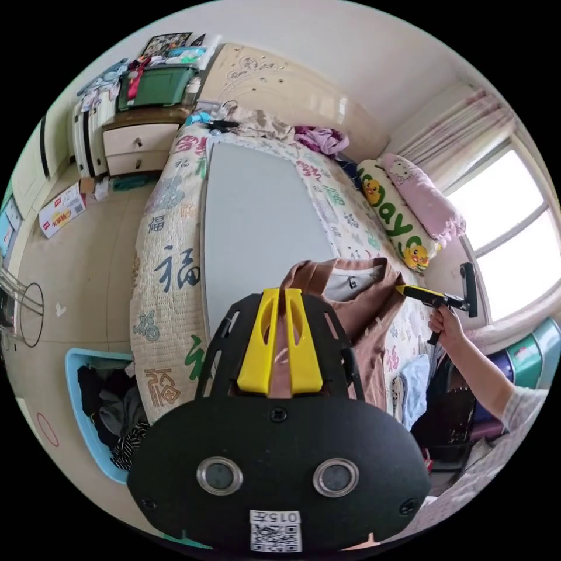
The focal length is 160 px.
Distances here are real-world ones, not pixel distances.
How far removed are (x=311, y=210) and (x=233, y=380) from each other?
73.6 cm

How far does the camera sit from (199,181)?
46.4 centimetres

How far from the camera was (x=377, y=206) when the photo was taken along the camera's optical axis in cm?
109.0

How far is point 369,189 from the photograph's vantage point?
111.5 centimetres

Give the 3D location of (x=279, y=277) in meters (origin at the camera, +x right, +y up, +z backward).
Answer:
(-0.007, 0.026, -0.464)

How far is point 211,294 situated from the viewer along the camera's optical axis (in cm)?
35.6

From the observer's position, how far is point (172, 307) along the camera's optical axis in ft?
1.069

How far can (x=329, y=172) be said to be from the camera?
1.013 meters

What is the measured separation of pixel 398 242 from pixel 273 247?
3.519 feet

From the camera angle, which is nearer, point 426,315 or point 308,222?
point 308,222

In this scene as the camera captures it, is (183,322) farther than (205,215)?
No

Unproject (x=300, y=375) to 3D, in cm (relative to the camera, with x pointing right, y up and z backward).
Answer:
(0.8, -3.9, -6.5)

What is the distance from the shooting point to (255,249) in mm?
458

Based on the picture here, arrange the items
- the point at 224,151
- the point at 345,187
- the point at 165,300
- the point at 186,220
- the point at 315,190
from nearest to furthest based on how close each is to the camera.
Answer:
the point at 165,300 < the point at 186,220 < the point at 224,151 < the point at 315,190 < the point at 345,187

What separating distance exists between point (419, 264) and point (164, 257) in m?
1.557

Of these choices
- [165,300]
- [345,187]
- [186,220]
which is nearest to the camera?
[165,300]

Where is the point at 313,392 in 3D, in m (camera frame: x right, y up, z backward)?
(0.013, -0.045, -0.060)

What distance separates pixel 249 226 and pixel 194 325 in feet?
1.061

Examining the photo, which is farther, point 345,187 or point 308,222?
point 345,187

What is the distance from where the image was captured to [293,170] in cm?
76.4

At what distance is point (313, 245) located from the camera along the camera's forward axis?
0.588 meters

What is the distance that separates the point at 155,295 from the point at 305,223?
560mm

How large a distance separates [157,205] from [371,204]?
1431mm
